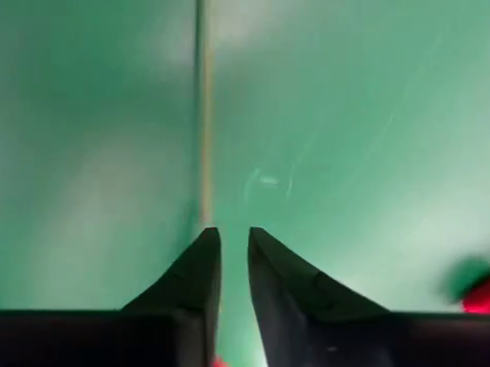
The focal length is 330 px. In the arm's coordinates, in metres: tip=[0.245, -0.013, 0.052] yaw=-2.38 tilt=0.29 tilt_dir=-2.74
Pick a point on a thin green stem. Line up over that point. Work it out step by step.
Thin green stem: at (206, 122)
Where the gripper would land: (193, 174)
Gap right in the image ≈ 0.006 m
Gap up in the image ≈ 0.025 m
Image right, in the arm's axes = (cos(yaw), sin(yaw)) = (cos(-2.38), sin(-2.38)) = (-0.724, -0.690)
Image up, in the arm's axes = (-sin(yaw), cos(yaw)) = (0.690, -0.724)
Move = gap right * image right + gap up * image up = 0.006 * (-0.724, -0.690) + 0.025 * (0.690, -0.724) = (0.013, -0.022) m
New position = tip + move = (0.245, -0.013) + (0.013, -0.022) = (0.258, -0.035) m
Length of the move = sqrt(0.013^2 + (-0.022)^2) = 0.026 m
Already lined up (within 0.02 m)? 0.026 >= 0.02, so no
